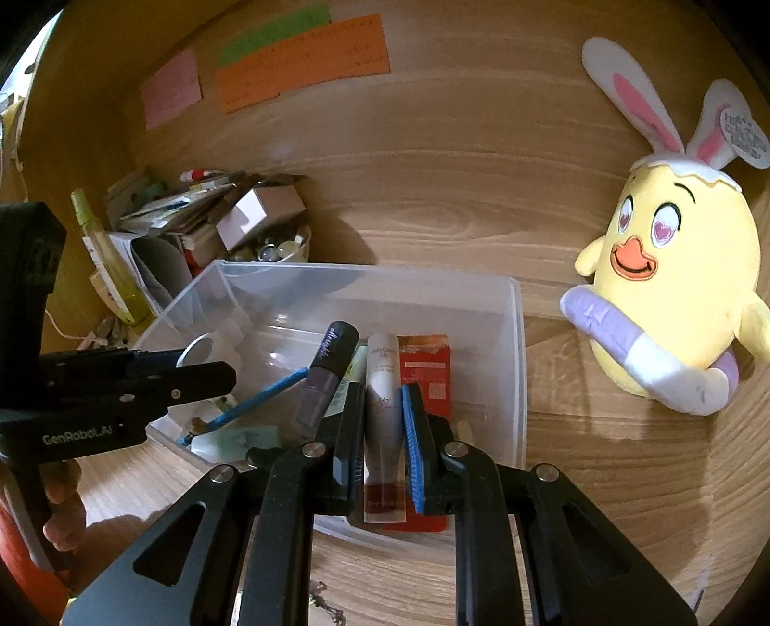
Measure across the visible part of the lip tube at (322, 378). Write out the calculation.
Physical size ≈ 2.2 cm
Edge pixels: (308, 372), (337, 385)
Size in pixels = √((337 − 308)² + (385 − 372)²) = 32 px
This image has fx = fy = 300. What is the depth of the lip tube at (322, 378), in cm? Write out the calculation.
Distance from the camera = focal length × physical size / size in pixels = 300 × 2.2 / 32 = 20.6 cm
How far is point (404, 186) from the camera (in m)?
0.270
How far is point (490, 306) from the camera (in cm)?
19.3
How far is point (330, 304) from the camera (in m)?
0.235
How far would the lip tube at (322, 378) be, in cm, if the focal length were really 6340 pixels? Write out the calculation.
Distance from the camera = focal length × physical size / size in pixels = 6340 × 2.2 / 32 = 435.9 cm
